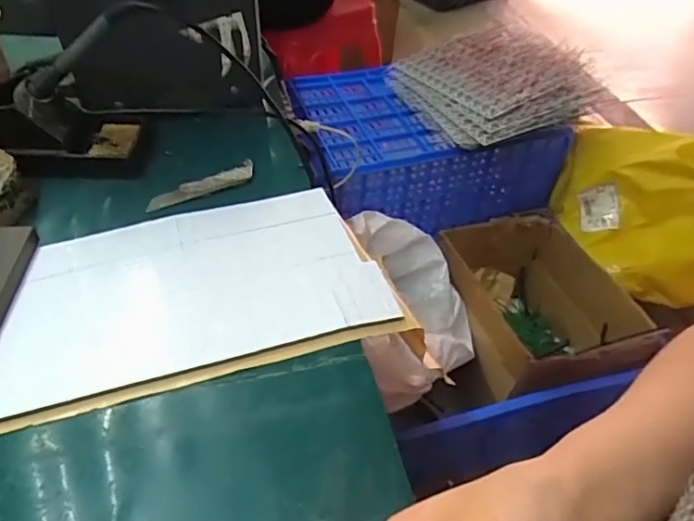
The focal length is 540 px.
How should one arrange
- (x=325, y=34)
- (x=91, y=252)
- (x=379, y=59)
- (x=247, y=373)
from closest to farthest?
(x=247, y=373) → (x=91, y=252) → (x=325, y=34) → (x=379, y=59)

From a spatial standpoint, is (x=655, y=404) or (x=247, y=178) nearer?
(x=655, y=404)

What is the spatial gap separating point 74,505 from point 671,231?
1120 millimetres

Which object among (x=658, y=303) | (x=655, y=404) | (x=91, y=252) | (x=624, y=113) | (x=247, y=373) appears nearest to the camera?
(x=655, y=404)

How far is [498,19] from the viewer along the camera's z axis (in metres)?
2.353

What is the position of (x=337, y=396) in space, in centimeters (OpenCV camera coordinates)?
(-0.6, 8.7, 34.6)

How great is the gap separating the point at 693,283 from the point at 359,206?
67.9cm

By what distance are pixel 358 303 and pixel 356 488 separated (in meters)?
0.130

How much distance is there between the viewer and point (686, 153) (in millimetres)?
1066

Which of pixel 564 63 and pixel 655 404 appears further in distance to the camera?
pixel 564 63

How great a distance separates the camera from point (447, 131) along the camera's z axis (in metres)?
1.069

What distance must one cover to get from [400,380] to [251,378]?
478mm

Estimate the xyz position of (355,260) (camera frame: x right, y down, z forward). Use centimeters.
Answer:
(0.6, 0.0, 42.2)

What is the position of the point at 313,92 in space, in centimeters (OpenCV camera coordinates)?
(-7.4, -36.6, 117.1)

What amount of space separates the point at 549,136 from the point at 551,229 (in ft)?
0.621

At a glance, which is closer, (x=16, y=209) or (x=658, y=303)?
(x=16, y=209)

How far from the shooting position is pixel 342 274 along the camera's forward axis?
414mm

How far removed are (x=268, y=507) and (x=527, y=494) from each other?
5.63 inches

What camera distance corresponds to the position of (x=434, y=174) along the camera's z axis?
3.581ft

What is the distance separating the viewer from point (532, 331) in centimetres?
122.5

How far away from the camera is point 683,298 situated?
113.6cm

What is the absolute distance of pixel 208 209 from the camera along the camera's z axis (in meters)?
0.449

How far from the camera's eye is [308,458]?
32.2 centimetres
